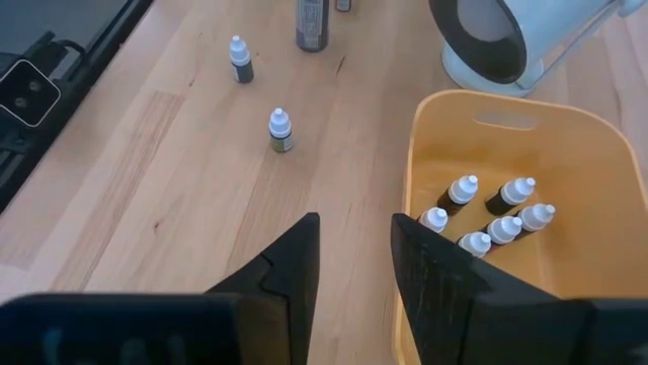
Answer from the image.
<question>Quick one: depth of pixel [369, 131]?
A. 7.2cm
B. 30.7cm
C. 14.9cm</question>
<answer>B</answer>
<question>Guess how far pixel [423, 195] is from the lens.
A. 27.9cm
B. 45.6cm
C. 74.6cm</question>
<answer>A</answer>
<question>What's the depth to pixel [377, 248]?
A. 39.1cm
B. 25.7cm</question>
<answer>B</answer>
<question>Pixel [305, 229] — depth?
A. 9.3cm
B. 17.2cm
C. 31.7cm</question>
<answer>A</answer>
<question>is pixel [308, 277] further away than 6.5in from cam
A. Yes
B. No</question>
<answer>B</answer>
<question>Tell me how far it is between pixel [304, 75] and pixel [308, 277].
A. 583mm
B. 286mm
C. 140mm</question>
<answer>B</answer>
